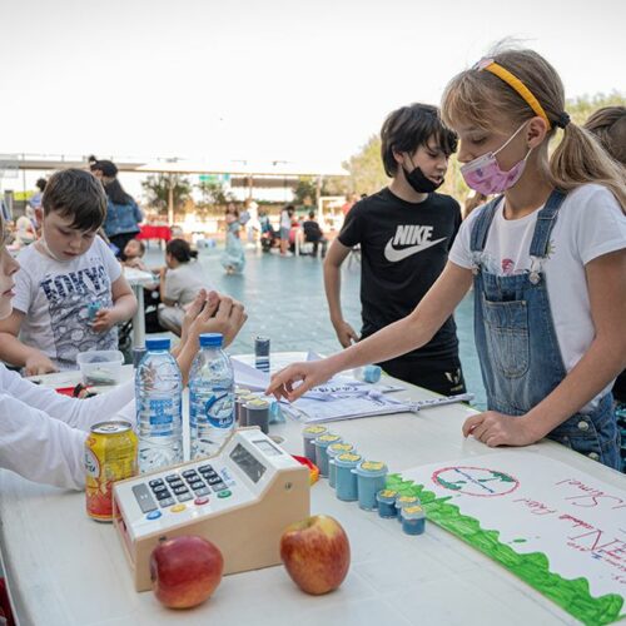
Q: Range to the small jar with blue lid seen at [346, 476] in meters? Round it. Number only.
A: 1.4
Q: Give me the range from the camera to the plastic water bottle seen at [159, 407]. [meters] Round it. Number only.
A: 1.4
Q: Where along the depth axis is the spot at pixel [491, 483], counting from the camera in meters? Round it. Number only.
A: 1.4
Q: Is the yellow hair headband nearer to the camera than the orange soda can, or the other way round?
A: orange soda can
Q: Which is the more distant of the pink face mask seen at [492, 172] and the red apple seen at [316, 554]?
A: pink face mask
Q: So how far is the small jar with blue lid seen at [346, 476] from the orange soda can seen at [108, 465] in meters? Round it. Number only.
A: 0.3
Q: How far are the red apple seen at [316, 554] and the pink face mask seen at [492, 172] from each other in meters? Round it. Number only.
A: 0.7
